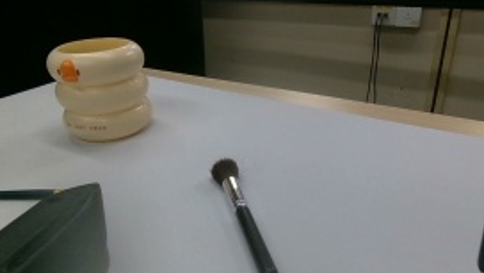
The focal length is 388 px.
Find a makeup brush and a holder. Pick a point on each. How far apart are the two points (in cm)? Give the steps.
Makeup brush: at (242, 220), depth ≈ 28.7 cm
Holder: at (100, 88), depth ≈ 40.8 cm
Difference across the image ≈ 19.8 cm
Depth difference = 40.8 - 28.7 = 12.1 cm
Distance = sqrt(difference across the image^2 + depth difference^2) = sqrt(19.8^2 + 12.1^2) = 23.2 cm
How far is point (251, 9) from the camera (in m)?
1.686
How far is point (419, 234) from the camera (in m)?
0.279
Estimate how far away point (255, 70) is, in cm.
180.5
